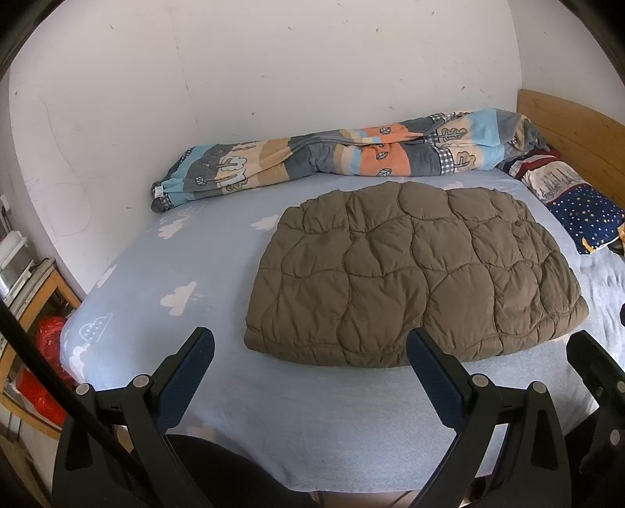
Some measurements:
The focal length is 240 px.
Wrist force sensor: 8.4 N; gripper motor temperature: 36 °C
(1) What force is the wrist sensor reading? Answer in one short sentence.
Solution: The wrist force sensor reads 8.4 N.
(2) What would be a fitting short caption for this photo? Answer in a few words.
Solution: Folded quilted item on a bed
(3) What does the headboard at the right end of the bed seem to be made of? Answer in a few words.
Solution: Light brown wood
(4) Is the camera more than 15 cm away from the surface at [342, 252]?
Solution: Yes
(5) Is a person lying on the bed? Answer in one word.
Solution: No
